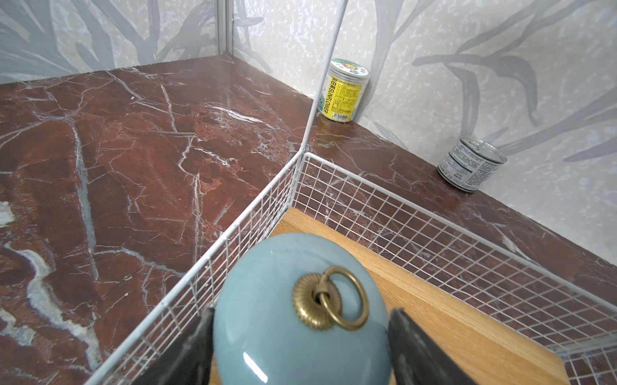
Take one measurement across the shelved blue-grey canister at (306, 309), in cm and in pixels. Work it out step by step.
Physical size: about 7.5 cm
Opposite edges: (216, 309), (386, 309)
Size in the image = 386 - 216 = 170 px
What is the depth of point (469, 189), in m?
0.374
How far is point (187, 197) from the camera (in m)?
0.239
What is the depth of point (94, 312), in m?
0.157
